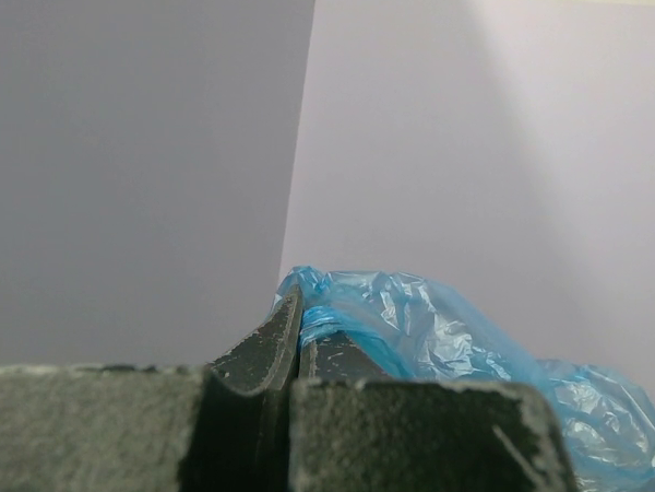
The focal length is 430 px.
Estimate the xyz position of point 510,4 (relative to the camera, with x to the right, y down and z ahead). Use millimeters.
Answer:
(282, -371, 652)

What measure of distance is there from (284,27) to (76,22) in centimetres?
35.6

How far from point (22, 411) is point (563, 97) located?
752mm

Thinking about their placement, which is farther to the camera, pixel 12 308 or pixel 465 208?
pixel 465 208

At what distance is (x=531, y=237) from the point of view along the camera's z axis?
699mm

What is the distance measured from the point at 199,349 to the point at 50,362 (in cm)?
28.1

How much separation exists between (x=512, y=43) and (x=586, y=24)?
9.9 centimetres

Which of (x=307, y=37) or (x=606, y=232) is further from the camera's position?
(x=307, y=37)

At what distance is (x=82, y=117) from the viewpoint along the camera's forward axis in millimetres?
504

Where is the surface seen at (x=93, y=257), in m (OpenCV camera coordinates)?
(-0.325, 0.016, 0.587)

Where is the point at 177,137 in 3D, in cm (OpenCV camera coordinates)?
(-22.1, -16.0, 62.5)

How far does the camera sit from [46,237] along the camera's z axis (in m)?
0.524

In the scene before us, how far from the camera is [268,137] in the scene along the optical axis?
2.584 ft

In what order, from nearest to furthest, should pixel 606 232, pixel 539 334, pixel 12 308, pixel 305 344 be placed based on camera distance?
pixel 305 344
pixel 12 308
pixel 606 232
pixel 539 334

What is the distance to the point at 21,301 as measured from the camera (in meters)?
0.528

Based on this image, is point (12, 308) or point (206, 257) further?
point (206, 257)

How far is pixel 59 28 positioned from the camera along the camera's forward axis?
1.458 feet

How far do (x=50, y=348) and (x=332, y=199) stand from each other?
535 mm

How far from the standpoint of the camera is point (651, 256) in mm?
626

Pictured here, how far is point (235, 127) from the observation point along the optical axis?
2.338 feet

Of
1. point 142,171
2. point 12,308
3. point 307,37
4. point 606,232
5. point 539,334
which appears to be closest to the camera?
point 12,308

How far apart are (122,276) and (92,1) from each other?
1.190 feet

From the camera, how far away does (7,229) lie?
0.484 m
